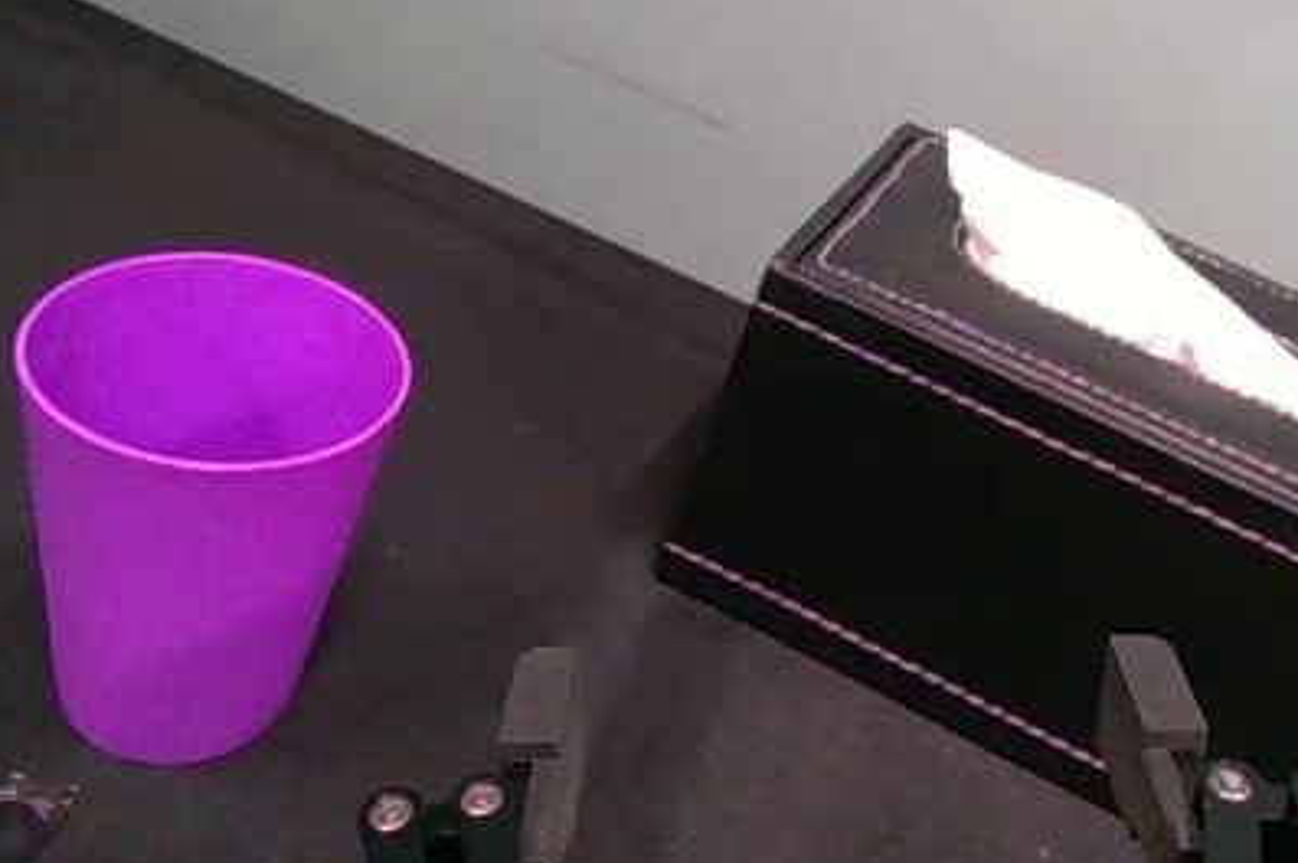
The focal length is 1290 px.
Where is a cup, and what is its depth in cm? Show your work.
Pixel: (214, 400)
Edge pixels: (198, 252), (259, 732)
Size in the image = √((259 − 198)² + (732 − 252)²) = 484 px
Physical size ≈ 9.3 cm
Distance from the camera = focal length × physical size ÷ size in the image = 1290 × 9.3 ÷ 484 = 24.8 cm
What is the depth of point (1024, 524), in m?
0.285
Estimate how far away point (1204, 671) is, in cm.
28.3
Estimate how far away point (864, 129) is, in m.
0.690
